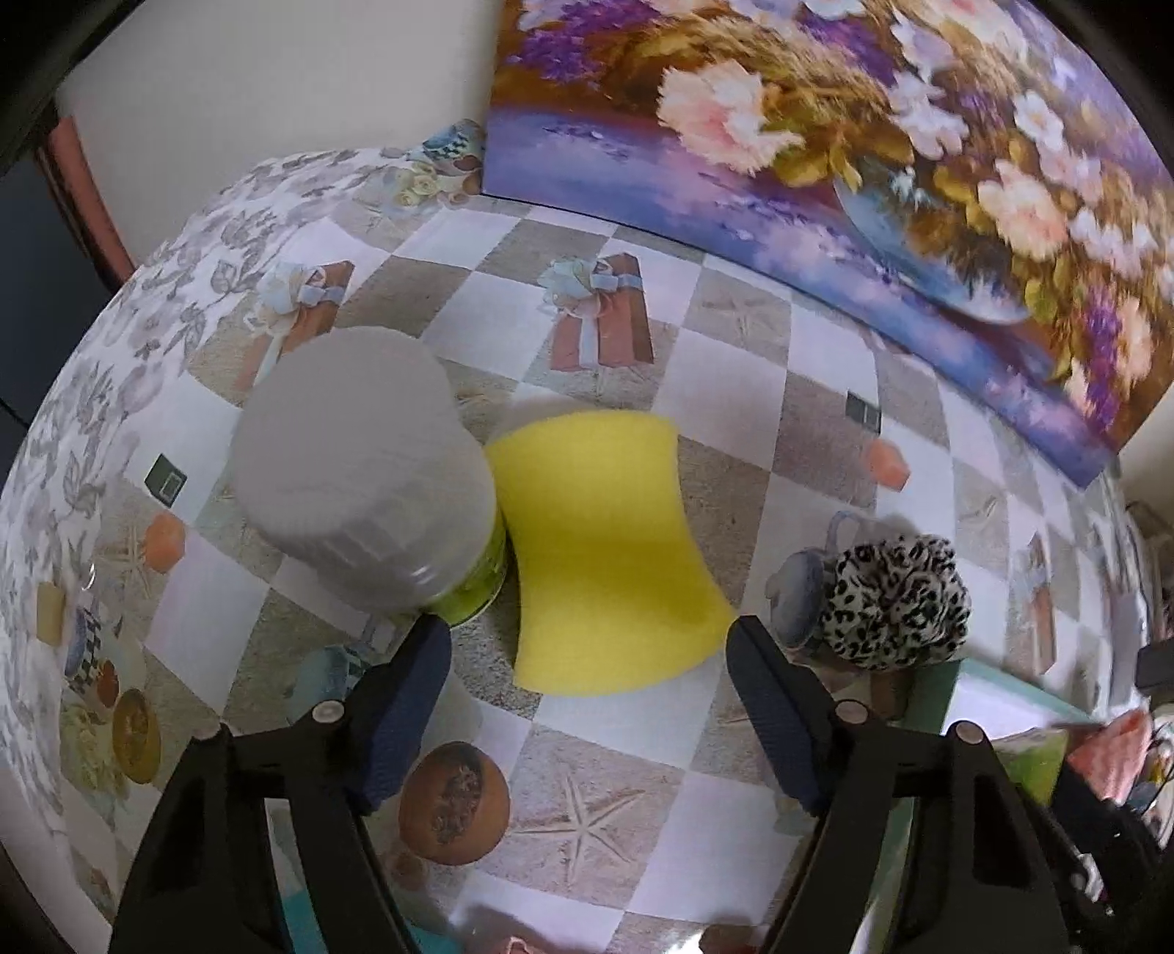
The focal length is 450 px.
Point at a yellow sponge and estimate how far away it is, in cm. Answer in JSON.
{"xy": [625, 607], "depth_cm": 14.8}
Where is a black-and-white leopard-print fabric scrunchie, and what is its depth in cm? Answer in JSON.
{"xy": [894, 597], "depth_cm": 14.5}
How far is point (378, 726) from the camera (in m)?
0.07
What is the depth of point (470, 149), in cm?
27.8
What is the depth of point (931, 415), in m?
0.22
